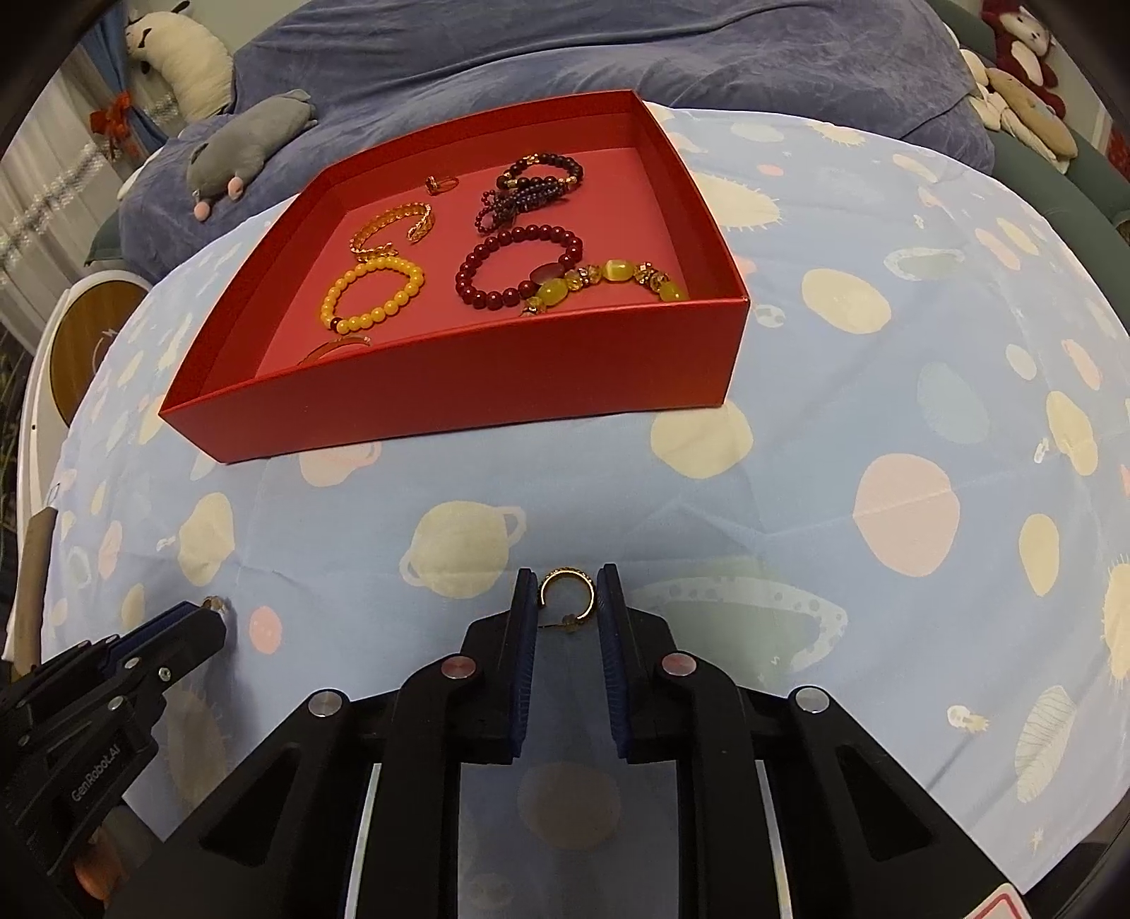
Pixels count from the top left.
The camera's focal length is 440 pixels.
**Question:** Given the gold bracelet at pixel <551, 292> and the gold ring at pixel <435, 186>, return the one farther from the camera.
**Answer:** gold ring

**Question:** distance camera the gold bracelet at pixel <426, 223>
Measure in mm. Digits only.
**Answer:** 231

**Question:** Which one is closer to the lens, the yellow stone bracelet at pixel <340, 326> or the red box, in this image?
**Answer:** red box

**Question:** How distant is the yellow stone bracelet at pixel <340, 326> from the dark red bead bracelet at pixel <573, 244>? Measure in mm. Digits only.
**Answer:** 126

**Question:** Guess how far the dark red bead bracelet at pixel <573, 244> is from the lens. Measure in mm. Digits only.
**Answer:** 191

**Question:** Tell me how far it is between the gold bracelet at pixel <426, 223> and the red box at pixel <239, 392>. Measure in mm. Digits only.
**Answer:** 168

